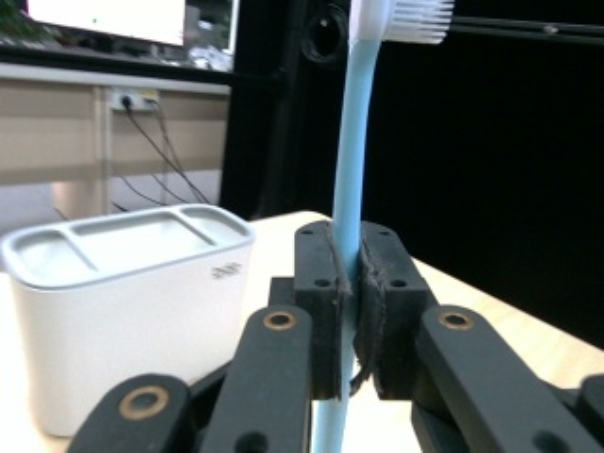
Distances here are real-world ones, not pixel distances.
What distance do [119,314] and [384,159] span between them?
1150 millimetres

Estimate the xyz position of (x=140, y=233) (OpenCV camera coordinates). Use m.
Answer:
(-0.119, 0.005, 0.305)

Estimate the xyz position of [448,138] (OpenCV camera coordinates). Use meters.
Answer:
(0.414, -0.248, 1.150)

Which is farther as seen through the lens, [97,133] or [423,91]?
[97,133]

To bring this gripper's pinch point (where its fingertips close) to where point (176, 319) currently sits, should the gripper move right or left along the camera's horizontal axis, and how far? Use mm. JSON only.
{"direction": "left", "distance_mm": 92}

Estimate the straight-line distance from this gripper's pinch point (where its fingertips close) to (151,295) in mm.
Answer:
166

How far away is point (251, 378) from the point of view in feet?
0.19

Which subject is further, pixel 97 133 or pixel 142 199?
pixel 142 199

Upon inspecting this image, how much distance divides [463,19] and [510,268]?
672 millimetres

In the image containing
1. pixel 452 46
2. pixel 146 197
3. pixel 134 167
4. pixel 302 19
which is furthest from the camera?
pixel 146 197

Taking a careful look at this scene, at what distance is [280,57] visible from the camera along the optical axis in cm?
137.4

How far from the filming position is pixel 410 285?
8.0 centimetres

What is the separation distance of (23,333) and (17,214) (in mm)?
2062

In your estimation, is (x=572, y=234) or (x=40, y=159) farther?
(x=40, y=159)

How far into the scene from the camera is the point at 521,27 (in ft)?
3.18

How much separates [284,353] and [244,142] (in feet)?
4.85

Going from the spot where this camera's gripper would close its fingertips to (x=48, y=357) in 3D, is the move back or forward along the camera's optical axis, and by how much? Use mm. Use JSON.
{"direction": "forward", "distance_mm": 105}

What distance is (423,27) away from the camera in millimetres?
91

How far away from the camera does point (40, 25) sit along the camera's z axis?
1.55 m

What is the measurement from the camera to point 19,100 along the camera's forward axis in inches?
51.87

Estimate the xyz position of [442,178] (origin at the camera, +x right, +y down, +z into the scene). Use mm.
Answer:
(408, -140, 1180)

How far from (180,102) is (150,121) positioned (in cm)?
14.6

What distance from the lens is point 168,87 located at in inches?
62.32

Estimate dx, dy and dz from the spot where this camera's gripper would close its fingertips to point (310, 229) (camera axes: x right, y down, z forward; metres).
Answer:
(-0.009, -0.007, 0.004)

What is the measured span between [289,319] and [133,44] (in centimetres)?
202.9

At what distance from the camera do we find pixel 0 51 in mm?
853

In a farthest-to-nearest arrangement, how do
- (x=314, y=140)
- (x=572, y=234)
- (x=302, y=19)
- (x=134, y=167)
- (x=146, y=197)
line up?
(x=146, y=197)
(x=134, y=167)
(x=314, y=140)
(x=302, y=19)
(x=572, y=234)
